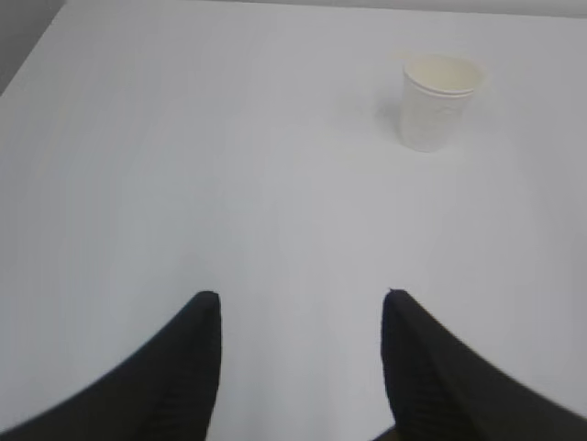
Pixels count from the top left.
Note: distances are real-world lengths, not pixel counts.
(1) Give an estimate of the distance between pixel (158,187) and pixel (294,370). Round it. Say it as you would aloud.
Solution: Twenty-two centimetres.
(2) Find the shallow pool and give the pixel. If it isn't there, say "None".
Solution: None
(3) Determine the distance from pixel (85,44) to pixel (137,310). Round it. Say it as you would aloud.
Solution: Forty centimetres.
